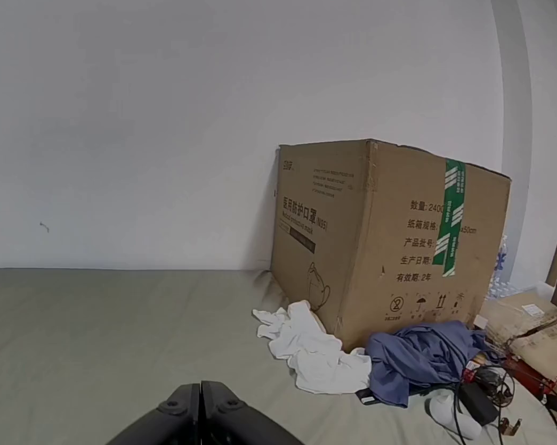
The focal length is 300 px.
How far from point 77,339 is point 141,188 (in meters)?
0.621

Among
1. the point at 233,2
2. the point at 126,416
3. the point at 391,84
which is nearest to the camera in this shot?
the point at 126,416

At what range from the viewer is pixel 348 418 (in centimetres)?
47.7

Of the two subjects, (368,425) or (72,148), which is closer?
(368,425)

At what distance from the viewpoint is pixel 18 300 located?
2.161ft

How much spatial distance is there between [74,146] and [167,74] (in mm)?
434

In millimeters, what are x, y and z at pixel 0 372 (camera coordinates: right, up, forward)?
(-548, -302, 374)

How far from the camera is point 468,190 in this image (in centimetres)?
68.3

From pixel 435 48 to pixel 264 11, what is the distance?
0.868 meters

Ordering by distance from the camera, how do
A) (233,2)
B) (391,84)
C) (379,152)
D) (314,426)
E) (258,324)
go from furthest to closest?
(391,84)
(233,2)
(258,324)
(379,152)
(314,426)

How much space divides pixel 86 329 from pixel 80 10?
115.1 centimetres

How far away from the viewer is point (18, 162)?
85.0cm

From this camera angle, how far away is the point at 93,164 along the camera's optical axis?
0.955m

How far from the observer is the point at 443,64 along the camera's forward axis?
4.230ft

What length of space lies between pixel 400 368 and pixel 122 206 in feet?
3.357

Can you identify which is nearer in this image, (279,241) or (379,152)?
(379,152)

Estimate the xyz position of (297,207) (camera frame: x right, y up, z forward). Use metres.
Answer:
(0.060, 0.047, 0.970)

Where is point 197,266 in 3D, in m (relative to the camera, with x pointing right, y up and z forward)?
(-0.316, -0.172, 1.151)

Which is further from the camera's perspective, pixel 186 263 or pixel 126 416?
pixel 186 263

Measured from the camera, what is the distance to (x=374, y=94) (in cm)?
121.7

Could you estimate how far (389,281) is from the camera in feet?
2.171

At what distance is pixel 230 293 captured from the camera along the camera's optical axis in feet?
3.133

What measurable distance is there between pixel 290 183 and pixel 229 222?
0.968ft
